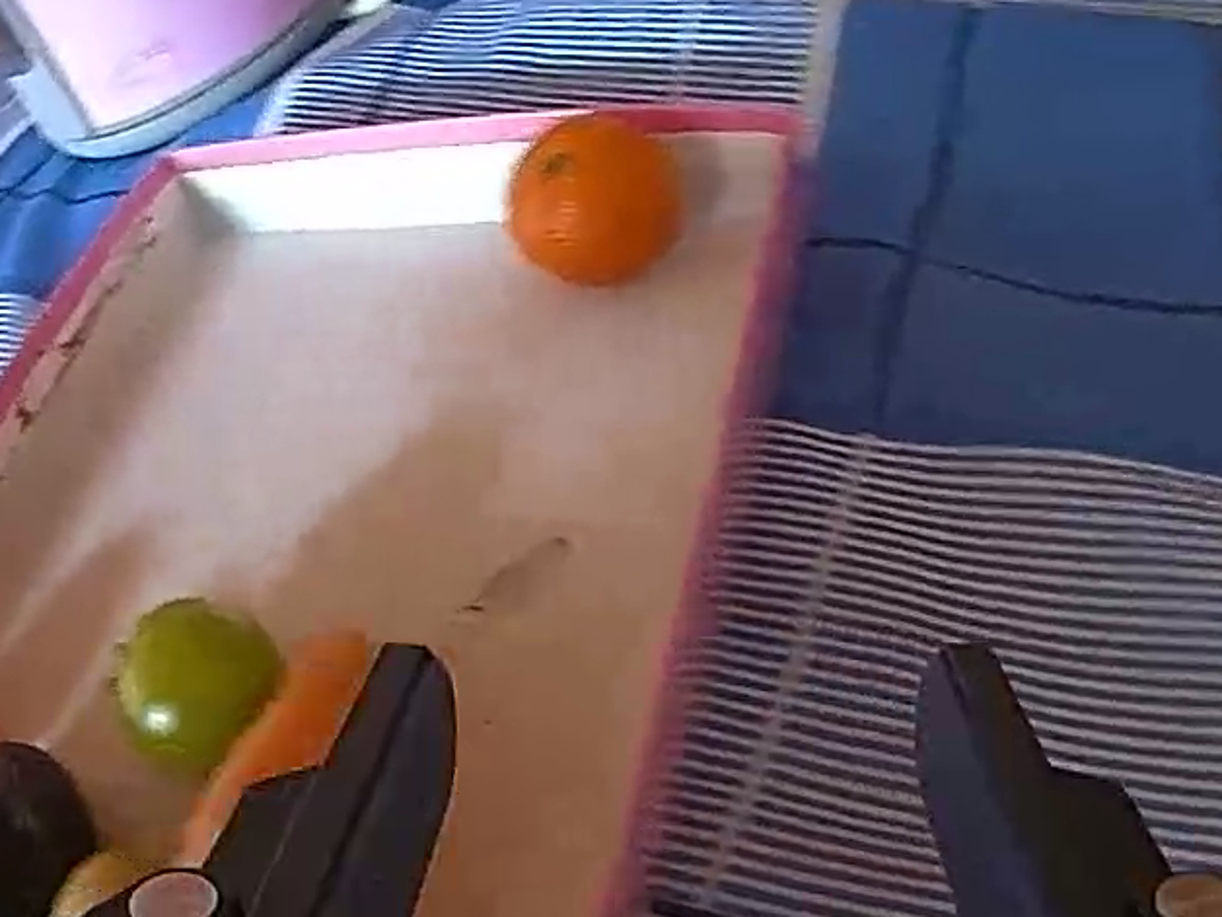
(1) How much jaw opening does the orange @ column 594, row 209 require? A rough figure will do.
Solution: 38 millimeters.
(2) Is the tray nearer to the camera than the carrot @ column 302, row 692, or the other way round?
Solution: The carrot.
